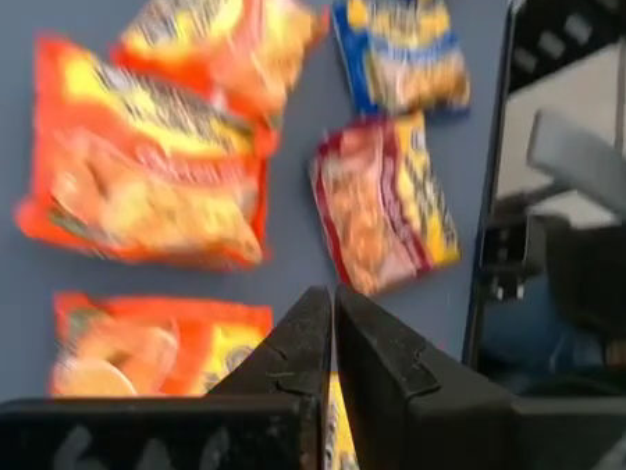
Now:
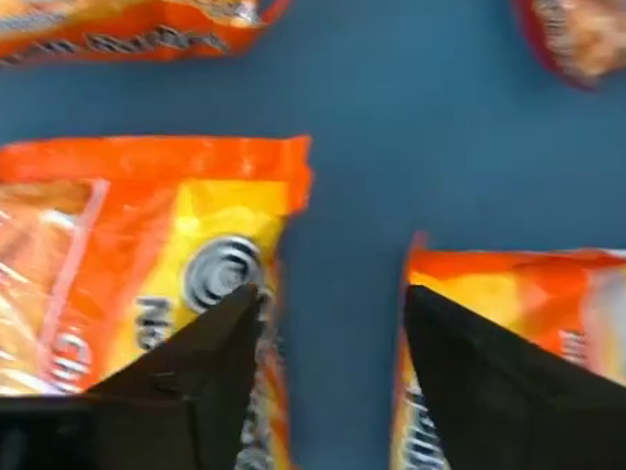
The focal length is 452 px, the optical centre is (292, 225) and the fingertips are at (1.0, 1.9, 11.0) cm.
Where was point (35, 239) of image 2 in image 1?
[151, 343]
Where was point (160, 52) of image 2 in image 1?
[207, 266]
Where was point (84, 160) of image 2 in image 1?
[166, 309]
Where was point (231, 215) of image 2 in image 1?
[239, 337]
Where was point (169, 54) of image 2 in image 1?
[209, 268]
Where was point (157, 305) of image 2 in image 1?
[212, 375]
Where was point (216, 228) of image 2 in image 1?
[234, 342]
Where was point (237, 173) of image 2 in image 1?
[237, 320]
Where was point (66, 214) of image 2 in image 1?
[166, 332]
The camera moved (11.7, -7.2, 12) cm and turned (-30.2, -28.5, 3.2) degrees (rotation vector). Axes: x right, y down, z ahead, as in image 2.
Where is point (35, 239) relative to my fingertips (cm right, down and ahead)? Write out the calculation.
Match in image 1: (151, 343)
Lens distortion: small
With the camera's turn undone = (151, 343) rotated by (30.2, 28.5, -3.2) degrees = (386, 95)
Shift in x = 386 - 35 = 351 px
Pixels from centre = 386 - 292 = 94 px
Depth = (focal length * move right - pixels from centre * move ahead) / shift = (452 * 11.7 - 94 * 12) / 351 = (5288.4 - 1128) / 351 = 4160.4 / 351 = 11.9 cm
Right of the camera = (x - centre x) * depth / focal length = (35 - 292) * 11.9 / 452 = -6.8 cm
Down from the camera = (y - centre y) * depth / focal length = (239 - 225) * 11.9 / 452 = 0.4 cm
Offset = (right, down, depth) - fingertips = (-6.8, 0.4, 11.9) - (1.0, 1.9, 11.0) = (-7.8, -1.5, 0.9) cm
Between the fingers? no
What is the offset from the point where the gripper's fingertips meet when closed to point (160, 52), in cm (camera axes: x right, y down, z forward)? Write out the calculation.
Match in image 1: (207, 266)
Lens distortion: small
With the camera's turn undone = (207, 266) rotated by (30.2, 28.5, -3.2) degrees = (442, 4)
Shift in x = 442 - 160 = 282 px
Pixels from centre = 442 - 292 = 150 px
Depth = (focal length * move right - pixels from centre * move ahead) / shift = (452 * 11.7 - 150 * 12) / 282 = (5288.4 - 1800) / 282 = 3488.4 / 282 = 12.4 cm
Right of the camera = (x - centre x) * depth / focal length = (160 - 292) * 12.4 / 452 = -3.6 cm
Down from the camera = (y - centre y) * depth / focal length = (52 - 225) * 12.4 / 452 = -4.7 cm
Offset = (right, down, depth) - fingertips = (-3.6, -4.7, 12.4) - (1.0, 1.9, 11.0) = (-4.6, -6.6, 1.4) cm
Between the fingers? no
